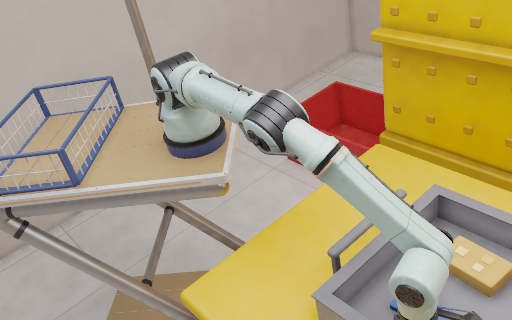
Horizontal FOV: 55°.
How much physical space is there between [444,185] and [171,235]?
154.3cm

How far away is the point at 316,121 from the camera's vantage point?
2954mm

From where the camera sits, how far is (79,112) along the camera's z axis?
1632mm

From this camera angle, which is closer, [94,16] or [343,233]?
[343,233]

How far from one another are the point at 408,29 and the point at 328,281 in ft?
2.629

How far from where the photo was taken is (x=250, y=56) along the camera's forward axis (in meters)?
3.322

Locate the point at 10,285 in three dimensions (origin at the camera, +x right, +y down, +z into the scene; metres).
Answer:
(-1.235, 0.631, 2.458)

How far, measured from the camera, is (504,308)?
1.029m

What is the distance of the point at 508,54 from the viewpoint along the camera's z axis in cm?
120.7

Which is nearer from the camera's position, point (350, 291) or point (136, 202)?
point (350, 291)

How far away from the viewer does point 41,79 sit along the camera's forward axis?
2.469 metres

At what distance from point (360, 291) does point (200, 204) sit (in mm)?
1675

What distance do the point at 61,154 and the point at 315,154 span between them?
69.6 cm

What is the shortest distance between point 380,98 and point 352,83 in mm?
834

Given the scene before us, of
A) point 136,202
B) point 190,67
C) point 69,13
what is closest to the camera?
point 190,67

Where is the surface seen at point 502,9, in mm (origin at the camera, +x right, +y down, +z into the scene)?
(607, -370, 1202)

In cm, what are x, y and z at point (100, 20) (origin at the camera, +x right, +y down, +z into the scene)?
(-81.8, -73.3, 256.8)

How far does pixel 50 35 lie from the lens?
2.429 m

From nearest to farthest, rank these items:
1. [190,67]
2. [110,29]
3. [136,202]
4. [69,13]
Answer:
[190,67], [136,202], [69,13], [110,29]

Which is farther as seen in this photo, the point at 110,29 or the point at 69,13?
the point at 110,29

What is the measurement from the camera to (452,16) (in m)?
1.311

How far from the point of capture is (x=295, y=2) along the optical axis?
3431 mm

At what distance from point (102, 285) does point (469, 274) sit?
1.781 m
